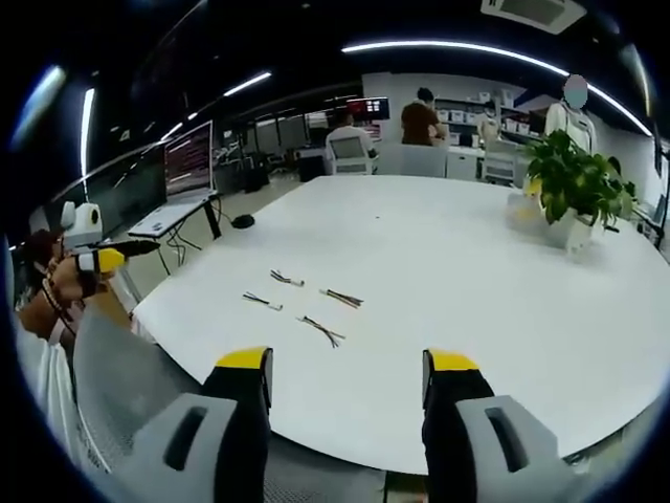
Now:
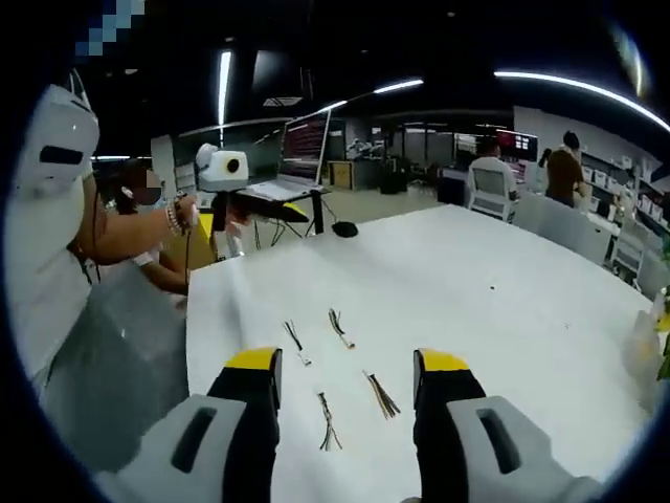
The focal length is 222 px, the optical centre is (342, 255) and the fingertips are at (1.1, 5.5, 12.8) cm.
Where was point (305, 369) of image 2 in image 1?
[279, 312]
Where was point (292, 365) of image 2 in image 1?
[269, 315]
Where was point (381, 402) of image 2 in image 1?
[347, 302]
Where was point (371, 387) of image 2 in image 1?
[333, 298]
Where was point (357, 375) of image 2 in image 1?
[318, 297]
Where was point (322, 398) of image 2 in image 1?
[308, 320]
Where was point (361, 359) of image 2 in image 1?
[314, 287]
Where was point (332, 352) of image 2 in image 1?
[291, 293]
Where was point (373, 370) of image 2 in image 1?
[327, 287]
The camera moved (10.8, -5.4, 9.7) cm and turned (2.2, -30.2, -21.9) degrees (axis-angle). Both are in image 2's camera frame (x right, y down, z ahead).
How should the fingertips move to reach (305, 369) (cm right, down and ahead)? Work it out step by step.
Match in image 1: (279, 312)
Lens distortion: small
With the camera's turn undone = (279, 312) rotated by (-2.2, 30.2, 21.9) degrees = (378, 314)
Disparity in x = 378 - 305 = 73 px
Pixels from centre = 378 - 342 = 36 px
Depth = (focal length * move right - pixels from centre * move ahead) / disparity = (222 * 10.8 - 36 * 9.7) / 73 = (2397.6 - 349.2) / 73 = 2048.4 / 73 = 28.1 cm
Right of the camera ~ -5.2 cm
Down from the camera ~ 16.2 cm
Offset = (right, down, depth) - fingertips = (-5.2, 16.2, 28.1) - (1.1, 5.5, 12.8) = (-6.3, 10.7, 15.3) cm
Between the fingers? no
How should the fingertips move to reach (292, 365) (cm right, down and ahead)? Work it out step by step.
Match in image 1: (269, 315)
Lens distortion: noticeable, but triangulation still works here
With the camera's turn undone = (269, 315) rotated by (-2.2, 30.2, 21.9) degrees = (368, 312)
Disparity in x = 368 - 292 = 76 px
Pixels from centre = 368 - 342 = 26 px
Depth = (focal length * move right - pixels from centre * move ahead) / disparity = (222 * 10.8 - 26 * 9.7) / 76 = (2397.6 - 252.2) / 76 = 2145.4 / 76 = 28.2 cm
Right of the camera ~ -7.1 cm
Down from the camera ~ 15.6 cm
Offset = (right, down, depth) - fingertips = (-7.1, 15.6, 28.2) - (1.1, 5.5, 12.8) = (-8.2, 10.1, 15.4) cm
Between the fingers? no
